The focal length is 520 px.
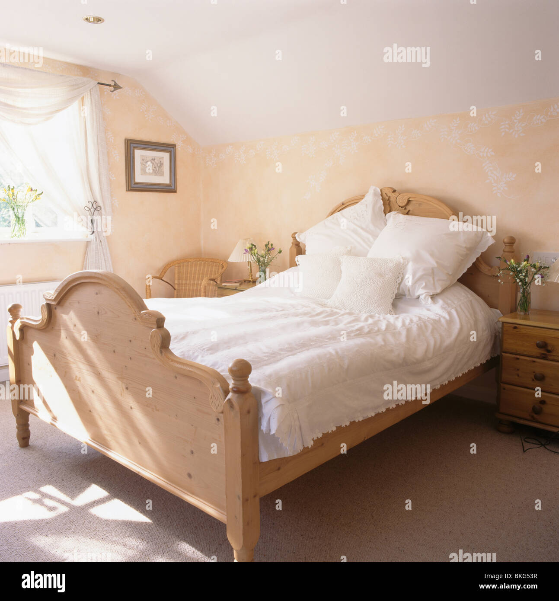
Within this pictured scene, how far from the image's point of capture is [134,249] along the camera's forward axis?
4797mm

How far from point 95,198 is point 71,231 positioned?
1.15ft

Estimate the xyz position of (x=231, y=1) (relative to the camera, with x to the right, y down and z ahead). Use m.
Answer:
(-0.29, -1.76, 3.05)

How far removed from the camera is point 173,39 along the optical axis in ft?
12.2

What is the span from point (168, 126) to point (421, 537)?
4.22 metres

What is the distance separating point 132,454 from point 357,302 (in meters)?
1.53

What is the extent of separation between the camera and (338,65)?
11.8ft

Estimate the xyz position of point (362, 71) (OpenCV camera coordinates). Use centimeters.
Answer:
(57, -157, 356)

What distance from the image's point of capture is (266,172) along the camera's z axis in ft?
15.4

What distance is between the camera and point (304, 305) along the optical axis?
3.18m

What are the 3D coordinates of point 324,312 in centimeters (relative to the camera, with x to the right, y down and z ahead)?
(26, 7, 299)

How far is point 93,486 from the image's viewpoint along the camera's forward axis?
248 centimetres

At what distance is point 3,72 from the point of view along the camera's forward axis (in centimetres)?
381

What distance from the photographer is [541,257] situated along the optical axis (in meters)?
3.18

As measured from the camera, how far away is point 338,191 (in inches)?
164

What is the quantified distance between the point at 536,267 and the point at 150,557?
2528 mm

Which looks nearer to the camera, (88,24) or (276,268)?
(88,24)

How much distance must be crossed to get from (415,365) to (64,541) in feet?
5.56

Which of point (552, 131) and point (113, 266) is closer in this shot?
point (552, 131)

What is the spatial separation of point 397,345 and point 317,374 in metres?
0.60
